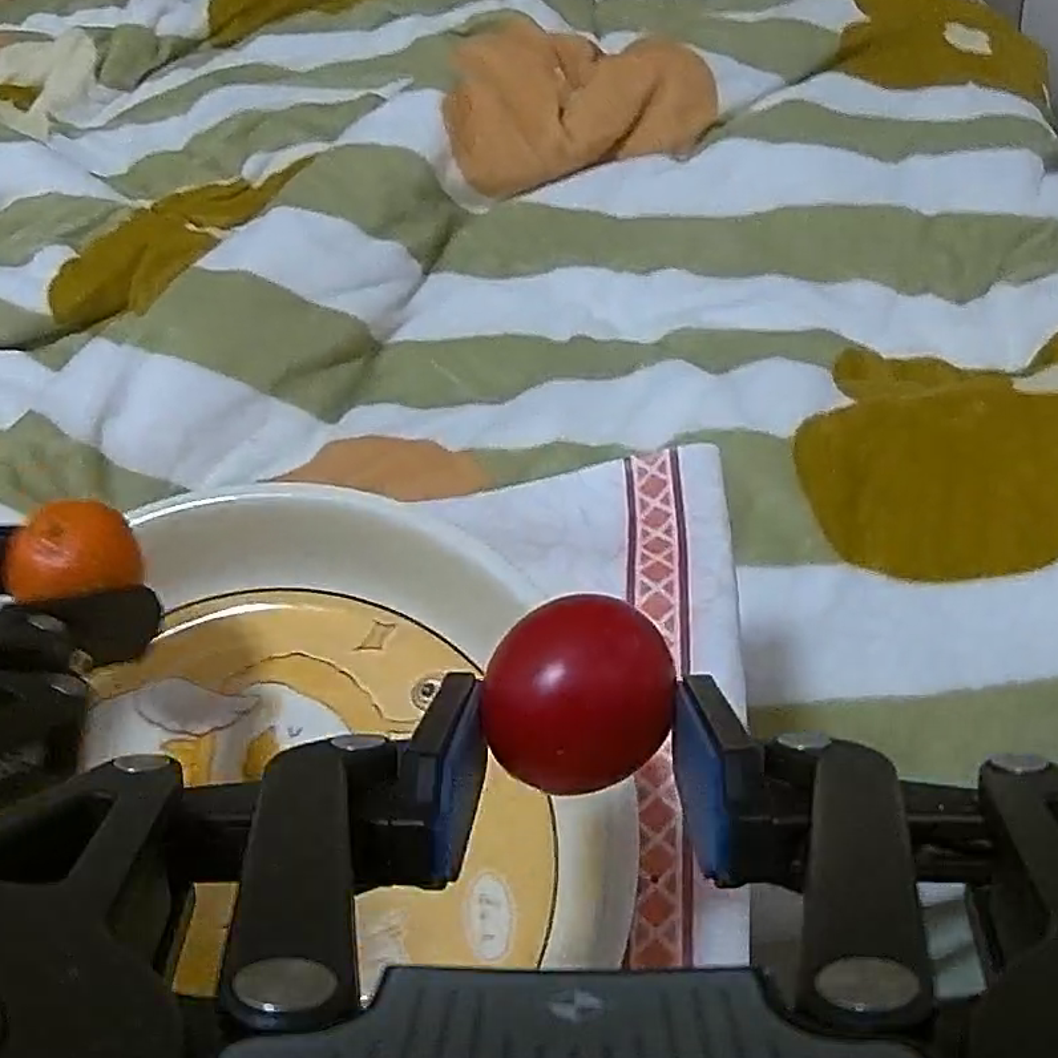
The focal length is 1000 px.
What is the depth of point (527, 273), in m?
0.67
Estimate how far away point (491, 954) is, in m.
0.21
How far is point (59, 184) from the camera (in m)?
0.74
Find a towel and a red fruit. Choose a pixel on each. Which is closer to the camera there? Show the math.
Towel: pixel (635, 529), depth: about 30.6 cm
Red fruit: pixel (584, 679), depth: about 13.4 cm
Comparison: 13.4 < 30.6
Closer to the camera: red fruit
